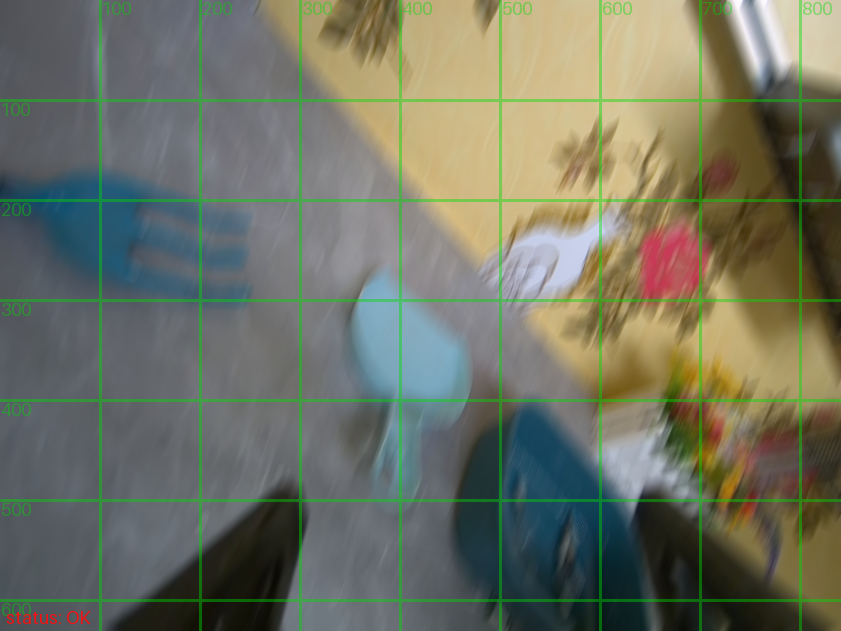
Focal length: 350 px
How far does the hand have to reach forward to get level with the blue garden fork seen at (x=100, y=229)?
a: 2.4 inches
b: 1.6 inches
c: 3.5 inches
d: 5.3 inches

d

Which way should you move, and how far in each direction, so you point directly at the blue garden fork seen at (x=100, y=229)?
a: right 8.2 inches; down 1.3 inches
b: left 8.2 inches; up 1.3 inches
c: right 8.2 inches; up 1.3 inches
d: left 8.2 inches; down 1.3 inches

b

